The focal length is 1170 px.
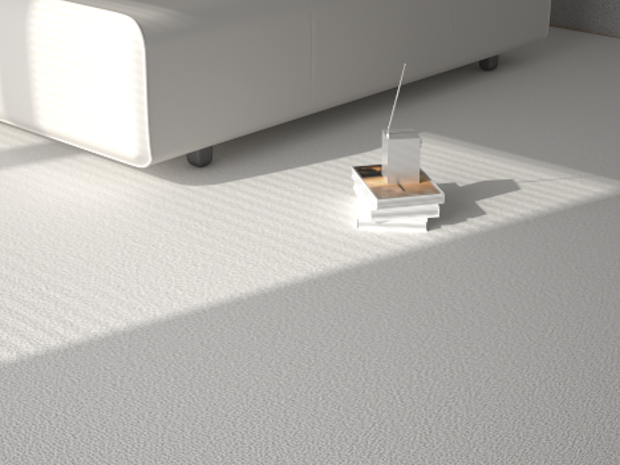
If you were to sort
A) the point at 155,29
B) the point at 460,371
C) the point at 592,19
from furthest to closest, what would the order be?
the point at 592,19 > the point at 155,29 > the point at 460,371

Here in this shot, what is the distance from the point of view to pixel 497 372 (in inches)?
96.0

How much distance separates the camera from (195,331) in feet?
8.63

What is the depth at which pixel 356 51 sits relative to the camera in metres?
3.88

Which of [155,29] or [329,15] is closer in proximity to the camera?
[155,29]

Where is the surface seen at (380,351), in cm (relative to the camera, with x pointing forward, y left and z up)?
(253, -15, -25)

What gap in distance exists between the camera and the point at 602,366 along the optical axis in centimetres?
246

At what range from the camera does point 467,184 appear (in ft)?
11.4

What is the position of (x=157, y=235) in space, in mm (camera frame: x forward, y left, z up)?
(3131, 398, -5)

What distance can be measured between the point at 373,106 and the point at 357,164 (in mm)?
628

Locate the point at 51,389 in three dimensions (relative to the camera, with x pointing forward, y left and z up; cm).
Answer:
(241, 51, -31)

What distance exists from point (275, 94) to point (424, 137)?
554 mm

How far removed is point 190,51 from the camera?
11.0ft

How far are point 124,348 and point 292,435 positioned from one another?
50cm

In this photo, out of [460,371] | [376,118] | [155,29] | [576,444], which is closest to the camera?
[576,444]

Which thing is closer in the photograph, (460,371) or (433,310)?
(460,371)

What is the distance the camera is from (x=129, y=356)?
253cm

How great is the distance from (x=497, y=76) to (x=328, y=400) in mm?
2540

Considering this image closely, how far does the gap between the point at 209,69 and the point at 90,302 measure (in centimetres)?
92

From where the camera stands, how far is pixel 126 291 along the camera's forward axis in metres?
2.82

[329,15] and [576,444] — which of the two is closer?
[576,444]

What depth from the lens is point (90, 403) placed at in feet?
7.75

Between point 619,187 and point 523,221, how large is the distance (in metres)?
0.41
